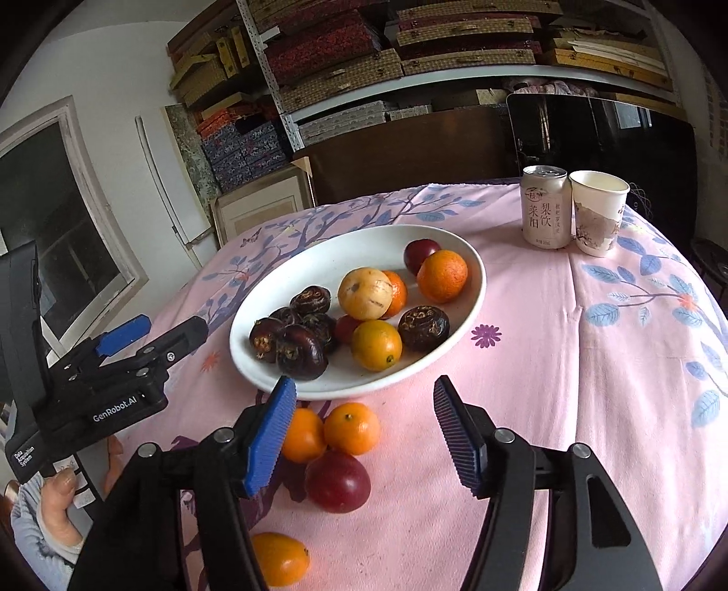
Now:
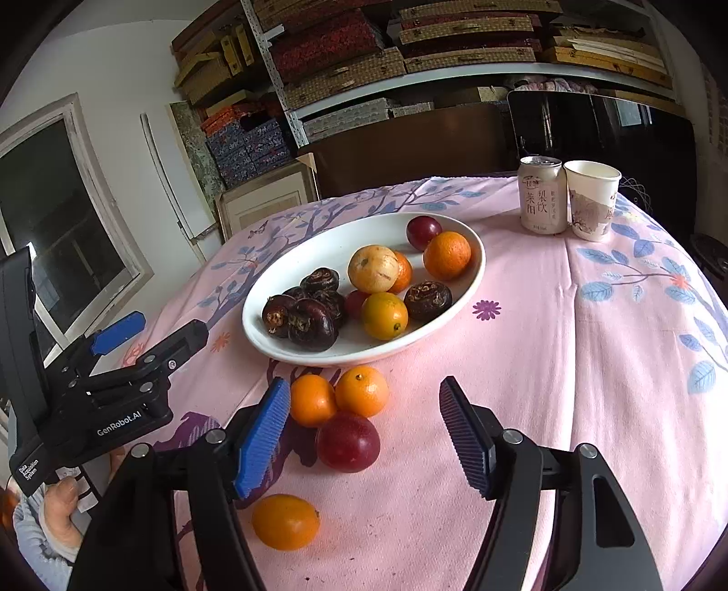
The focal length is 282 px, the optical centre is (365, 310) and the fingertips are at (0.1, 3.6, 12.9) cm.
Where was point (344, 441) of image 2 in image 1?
[332, 482]
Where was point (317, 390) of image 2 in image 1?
[306, 423]
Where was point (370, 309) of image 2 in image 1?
[361, 339]
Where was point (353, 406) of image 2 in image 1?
[342, 445]
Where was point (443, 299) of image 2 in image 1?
[440, 328]
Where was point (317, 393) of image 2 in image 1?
[306, 427]
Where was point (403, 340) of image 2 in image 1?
[396, 373]
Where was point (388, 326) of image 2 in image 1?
[381, 359]
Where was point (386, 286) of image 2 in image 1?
[378, 313]
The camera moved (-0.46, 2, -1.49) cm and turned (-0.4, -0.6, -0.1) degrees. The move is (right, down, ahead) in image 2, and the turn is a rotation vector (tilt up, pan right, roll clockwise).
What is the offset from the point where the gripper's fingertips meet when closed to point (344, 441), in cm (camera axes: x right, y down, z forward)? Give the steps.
In image 1: (332, 482)
Lens distortion: too large to triangulate
Depth by eye: about 14.4 cm
Right of the camera: about -1.2 cm
Down from the camera: about 7.3 cm
From the fingertips = (right, down, depth) - fingertips = (-1.2, 7.3, 14.4) - (0.1, 3.6, 12.9) = (-1.3, 3.7, 1.5) cm
Between the fingers? no
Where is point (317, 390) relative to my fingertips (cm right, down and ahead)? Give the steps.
In image 1: (306, 423)
Lens distortion: too large to triangulate
Depth by eye: about 18.4 cm
Right of the camera: about -3.3 cm
Down from the camera: about 5.4 cm
From the fingertips = (right, down, depth) - fingertips = (-3.3, 5.4, 18.4) - (0.1, 3.6, 12.9) = (-3.4, 1.8, 5.5) cm
Between the fingers? no
